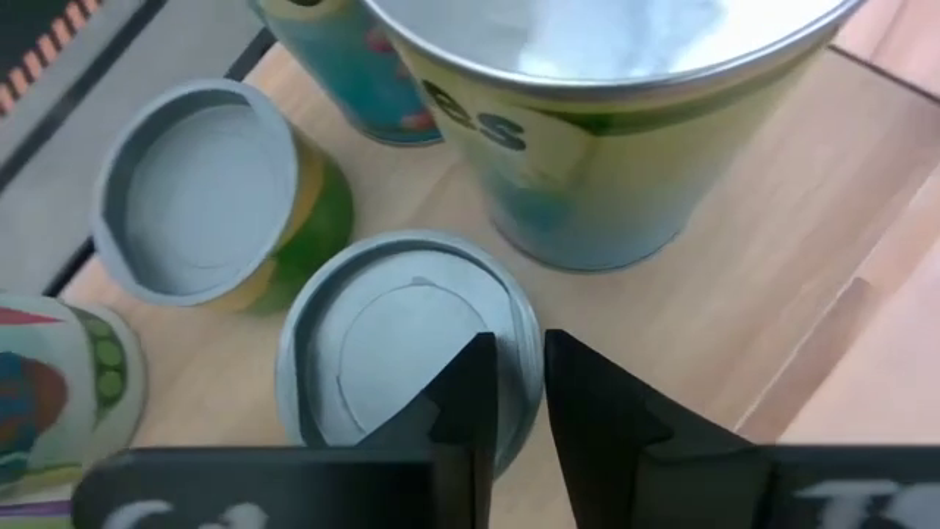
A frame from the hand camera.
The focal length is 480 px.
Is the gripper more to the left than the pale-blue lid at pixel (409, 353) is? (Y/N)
N
